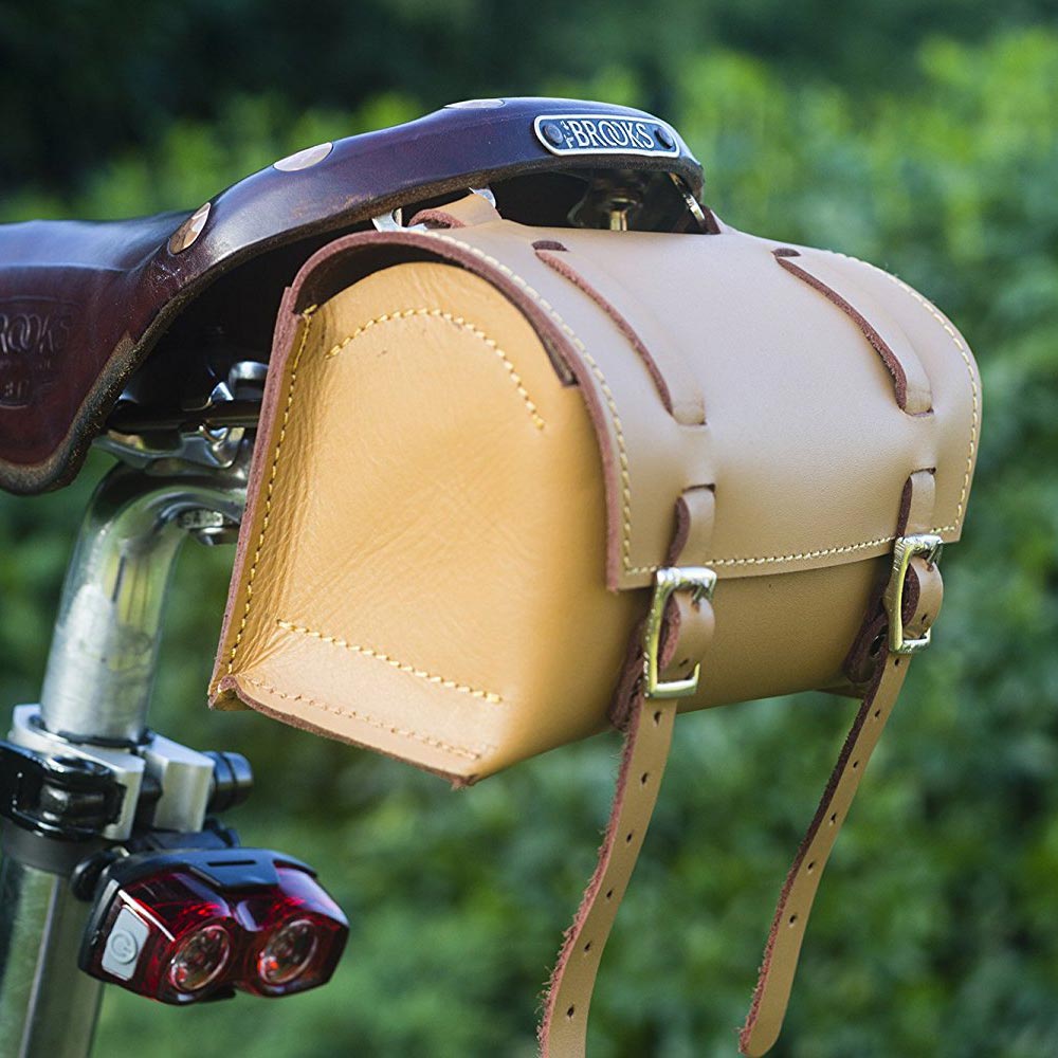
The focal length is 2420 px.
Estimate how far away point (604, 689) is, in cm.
47.8
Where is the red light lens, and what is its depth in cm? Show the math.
Pixel: (216, 934)
Edge pixels: (87, 941), (347, 928)
Apparent size = √((347 - 87)² + (941 - 928)²) = 260 px
True size ≈ 6.0 cm
Distance from the camera = focal length · true size / apparent size = 2420 · 6.0 / 260 = 55.8 cm
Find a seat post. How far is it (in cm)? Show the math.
Pixel: (123, 598)
Edge pixels: (70, 737), (176, 475)
Apparent size = √((176 - 70)² + (737 - 475)²) = 283 px
True size ≈ 6.8 cm
Distance from the camera = focal length · true size / apparent size = 2420 · 6.8 / 283 = 58.1 cm
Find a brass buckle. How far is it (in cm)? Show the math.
Pixel: (656, 616)
Edge pixels: (658, 697), (683, 566)
Apparent size = √((683 - 658)² + (697 - 566)²) = 133 px
True size ≈ 2.6 cm
Distance from the camera = focal length · true size / apparent size = 2420 · 2.6 / 133 = 47.3 cm
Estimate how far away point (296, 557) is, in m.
0.495
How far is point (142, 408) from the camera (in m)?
0.555
